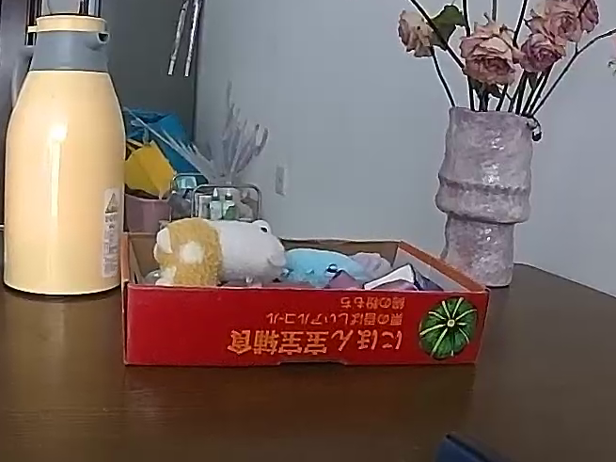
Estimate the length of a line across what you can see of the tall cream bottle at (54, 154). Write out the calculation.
Actual span ≈ 13.5 cm
Edges: (5, 153), (124, 156)
Span in the image = √((124 − 5)² + (156 − 153)²) = 119 px
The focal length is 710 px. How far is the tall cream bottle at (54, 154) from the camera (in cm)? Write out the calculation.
Distance = focal length × actual span / span in the image = 710 × 13.5 / 119 = 80.5 cm
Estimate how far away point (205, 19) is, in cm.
325.2
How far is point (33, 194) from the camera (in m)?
0.757
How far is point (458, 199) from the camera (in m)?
0.926
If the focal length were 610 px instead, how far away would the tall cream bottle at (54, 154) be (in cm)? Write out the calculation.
Distance = focal length × actual span / span in the image = 610 × 13.5 / 119 = 69.2 cm
